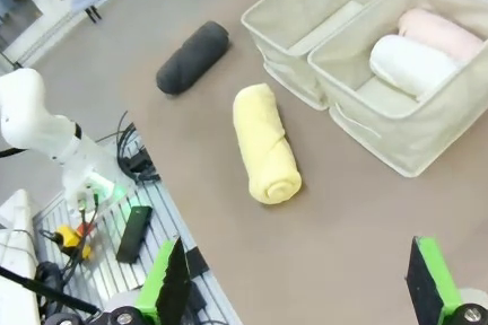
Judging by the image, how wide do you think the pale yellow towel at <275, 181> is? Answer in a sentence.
The span of the pale yellow towel at <275, 181> from edge to edge is 3.1 inches.

